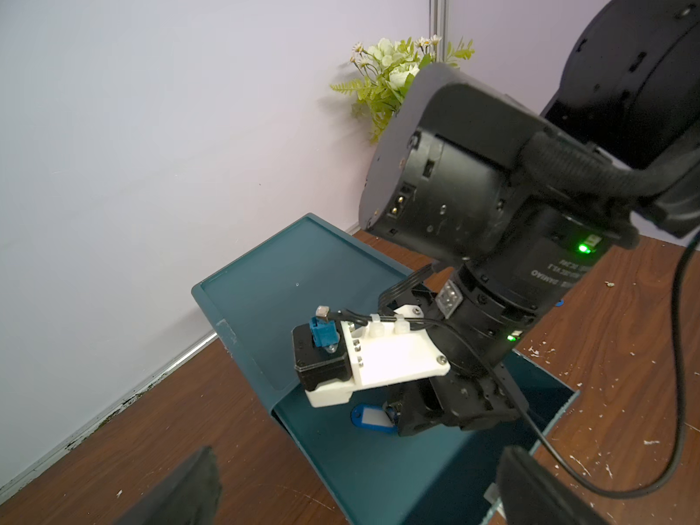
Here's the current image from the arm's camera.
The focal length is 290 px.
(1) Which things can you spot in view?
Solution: I can see a black robot arm, a white bracket, a black cable, an open teal box, a blue tag-like item, and some greenery with white flowers.
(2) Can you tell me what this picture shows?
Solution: A black robot arm with a white bracket and a small black device on it reaches into an open teal box, with a blue tag-like item inside, on a brown wood-look surface by a pale wall.
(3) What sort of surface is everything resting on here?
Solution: It's a brown wood-look surface with small pale scraps scattered on it.
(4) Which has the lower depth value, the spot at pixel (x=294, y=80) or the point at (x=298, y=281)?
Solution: The point at (x=298, y=281)
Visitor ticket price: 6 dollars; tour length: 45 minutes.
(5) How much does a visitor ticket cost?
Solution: 6 dollars
